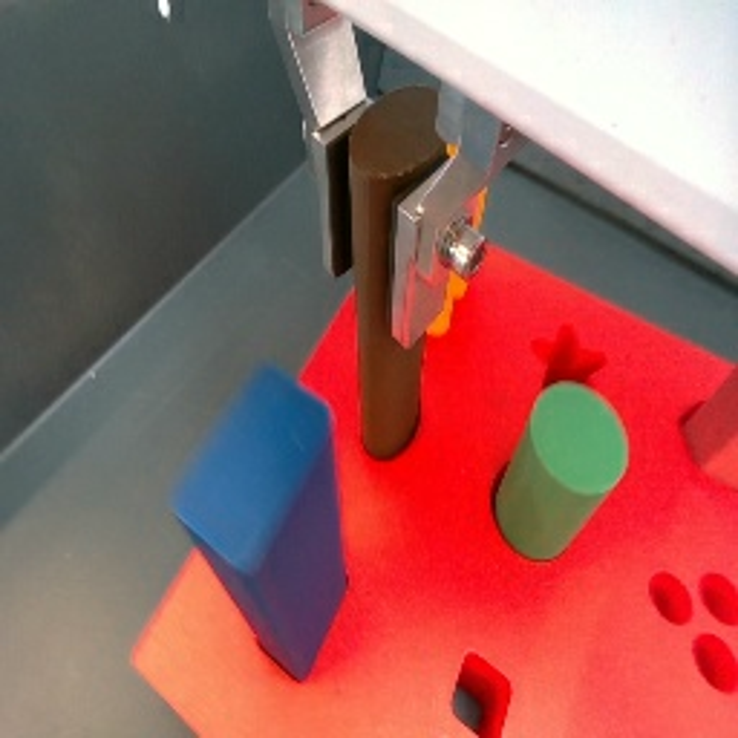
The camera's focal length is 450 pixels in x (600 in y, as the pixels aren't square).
Given the surface at 159,376 and the surface at 73,554, return the one farther from the camera. -> The surface at 159,376 sits farther back.
Is the surface at 21,436 further back in the scene than the surface at 456,543? -> Yes.
Depth of the surface at 361,505 from the viewer? -> Looks like 19.6 cm.
Find the depth of the surface at 381,523. -> Somewhere near 19.3 cm.
For this image, determine the depth of the surface at 638,229. -> I'd estimate 33.6 cm.
